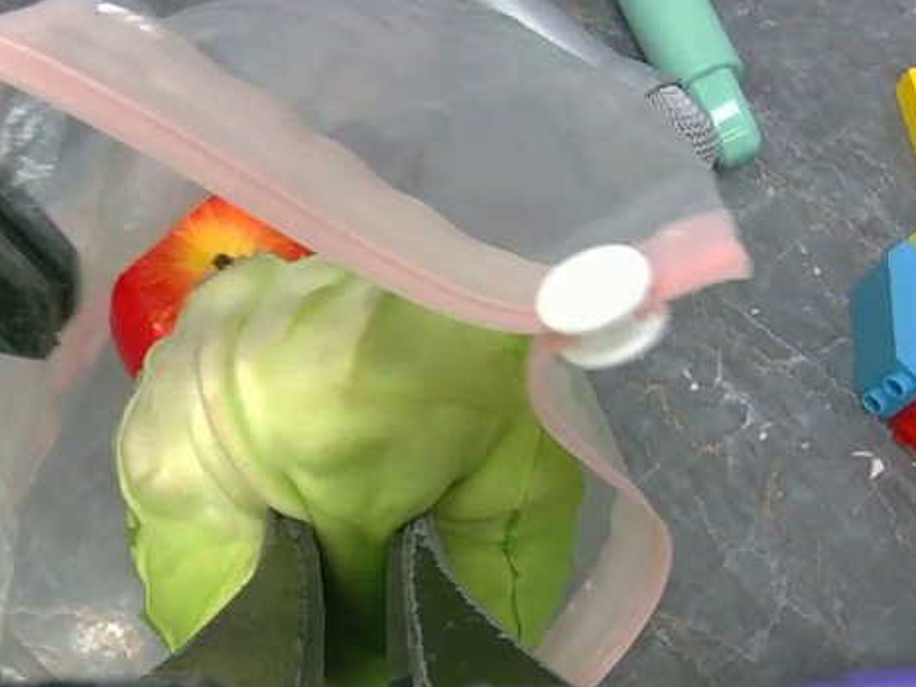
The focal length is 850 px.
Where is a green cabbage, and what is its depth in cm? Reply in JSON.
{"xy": [326, 406], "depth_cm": 12.8}
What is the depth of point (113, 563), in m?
0.324
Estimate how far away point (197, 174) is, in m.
0.100
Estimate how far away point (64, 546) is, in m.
0.327
